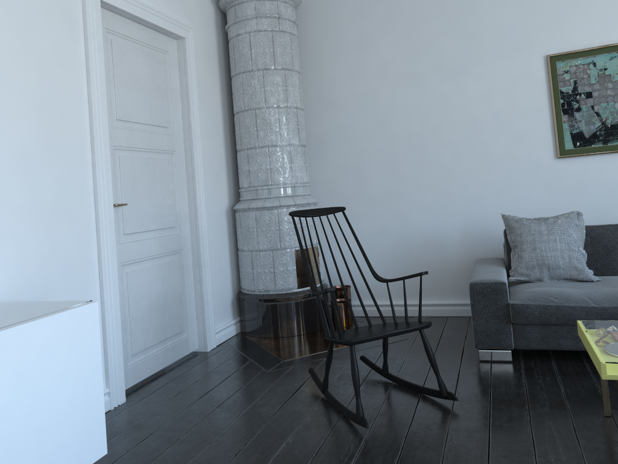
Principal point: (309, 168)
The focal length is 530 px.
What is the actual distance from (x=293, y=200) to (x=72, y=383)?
244 centimetres

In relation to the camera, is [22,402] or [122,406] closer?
[22,402]

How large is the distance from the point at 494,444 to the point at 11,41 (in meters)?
2.85

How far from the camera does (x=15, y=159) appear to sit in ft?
8.31

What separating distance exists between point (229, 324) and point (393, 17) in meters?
2.91

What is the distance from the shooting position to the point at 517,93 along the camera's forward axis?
4248 mm

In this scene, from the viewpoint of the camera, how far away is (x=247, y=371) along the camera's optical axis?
3393mm

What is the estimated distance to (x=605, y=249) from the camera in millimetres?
3643

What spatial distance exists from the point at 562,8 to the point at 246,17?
2495mm

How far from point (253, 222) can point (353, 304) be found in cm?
119

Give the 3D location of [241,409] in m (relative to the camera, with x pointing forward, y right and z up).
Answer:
(2.79, -0.35, -1.26)

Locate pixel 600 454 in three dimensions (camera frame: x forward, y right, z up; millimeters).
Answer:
(2063, 1130, -1107)

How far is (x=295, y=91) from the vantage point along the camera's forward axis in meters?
4.44

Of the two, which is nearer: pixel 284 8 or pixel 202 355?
pixel 202 355

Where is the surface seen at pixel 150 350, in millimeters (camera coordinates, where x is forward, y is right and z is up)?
(3435, -1024, -1172)

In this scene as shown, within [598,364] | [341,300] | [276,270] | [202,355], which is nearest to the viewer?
[598,364]

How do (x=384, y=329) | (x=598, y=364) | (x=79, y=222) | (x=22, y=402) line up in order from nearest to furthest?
(x=22, y=402) < (x=598, y=364) < (x=384, y=329) < (x=79, y=222)

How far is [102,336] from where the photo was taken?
2.96 metres

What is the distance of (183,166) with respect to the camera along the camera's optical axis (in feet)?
13.1

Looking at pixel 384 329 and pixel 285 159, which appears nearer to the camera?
pixel 384 329

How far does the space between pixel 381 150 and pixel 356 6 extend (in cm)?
129

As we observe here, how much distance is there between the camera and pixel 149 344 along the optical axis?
11.2 ft

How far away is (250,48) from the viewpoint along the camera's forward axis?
4.35m
